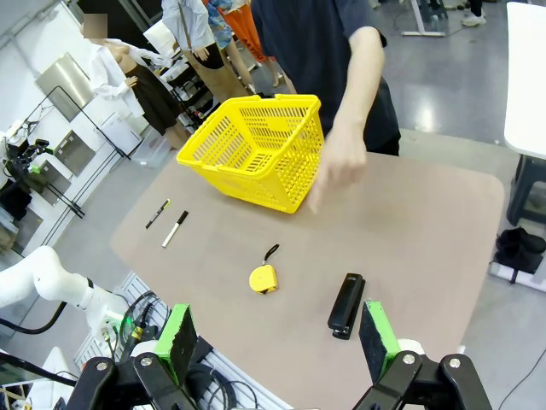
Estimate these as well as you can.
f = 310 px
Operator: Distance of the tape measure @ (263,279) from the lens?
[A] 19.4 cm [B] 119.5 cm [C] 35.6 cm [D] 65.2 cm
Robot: D
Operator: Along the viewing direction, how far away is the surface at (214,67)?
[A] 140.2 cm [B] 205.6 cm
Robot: B
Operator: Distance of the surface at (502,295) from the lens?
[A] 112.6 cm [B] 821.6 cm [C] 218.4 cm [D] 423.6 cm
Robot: A
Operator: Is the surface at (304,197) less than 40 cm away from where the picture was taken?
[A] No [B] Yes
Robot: A
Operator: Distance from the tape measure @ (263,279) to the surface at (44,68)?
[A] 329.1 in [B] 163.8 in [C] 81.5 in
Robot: B
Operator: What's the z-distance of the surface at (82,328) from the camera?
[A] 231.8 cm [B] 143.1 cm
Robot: A
